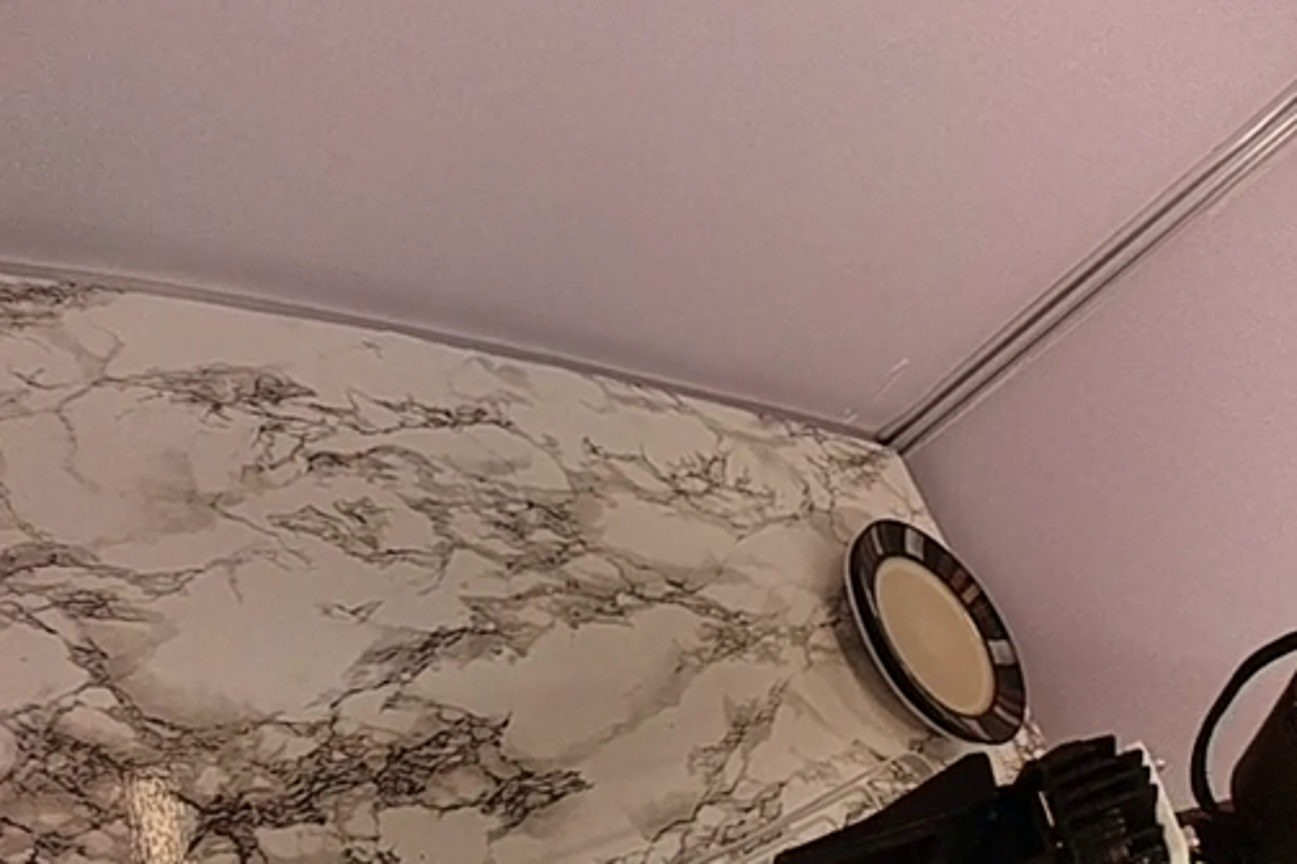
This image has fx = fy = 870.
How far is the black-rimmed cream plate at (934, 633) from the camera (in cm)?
74.7
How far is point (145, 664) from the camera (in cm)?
32.7
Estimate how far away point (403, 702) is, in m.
0.408
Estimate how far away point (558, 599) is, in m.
0.514
